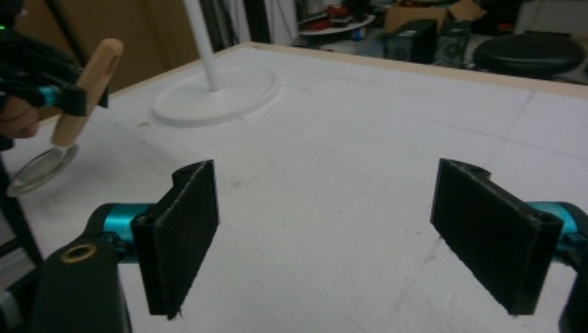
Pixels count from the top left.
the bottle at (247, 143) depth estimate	not in view
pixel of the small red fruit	not visible
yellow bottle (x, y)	not in the image
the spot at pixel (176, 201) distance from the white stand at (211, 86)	45.1 cm
